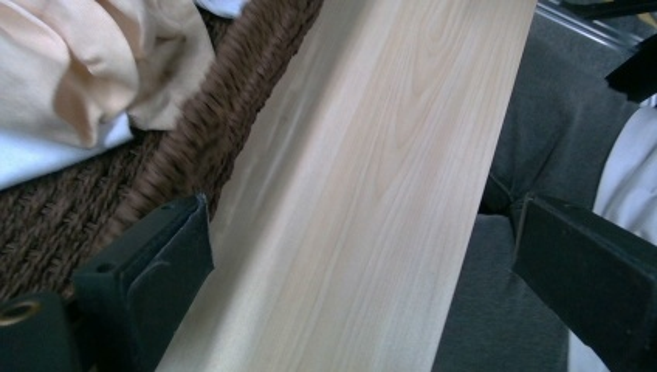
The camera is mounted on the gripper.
the surface at (109, 112) range from camera	18.0 cm
camera-to-surface at (453, 230) distance	23.3 cm
camera distance difference the surface at (2, 183) vs the surface at (154, 188)	8.6 cm
the surface at (56, 166) depth estimate	18.2 cm
